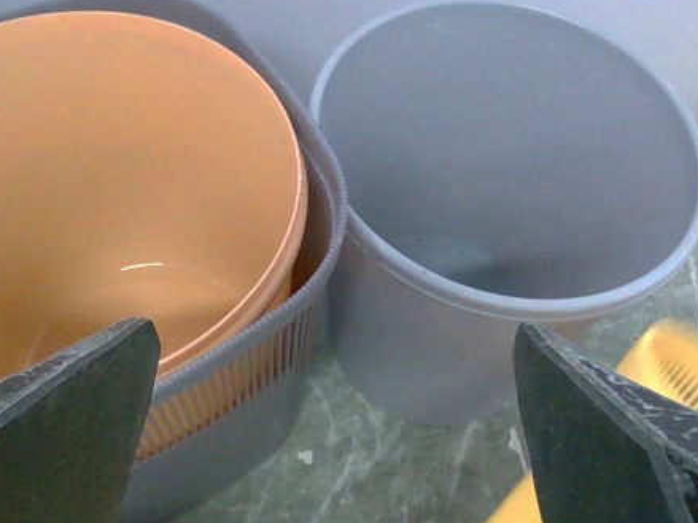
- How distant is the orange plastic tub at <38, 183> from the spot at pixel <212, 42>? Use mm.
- 177 mm
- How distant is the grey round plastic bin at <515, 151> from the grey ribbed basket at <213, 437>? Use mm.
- 321 mm
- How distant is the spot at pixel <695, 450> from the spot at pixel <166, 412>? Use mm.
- 280 mm
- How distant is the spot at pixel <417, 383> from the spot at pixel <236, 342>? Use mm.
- 218 mm
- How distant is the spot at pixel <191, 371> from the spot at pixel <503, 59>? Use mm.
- 328 mm
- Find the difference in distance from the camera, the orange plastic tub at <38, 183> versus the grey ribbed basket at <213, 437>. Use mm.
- 69 mm
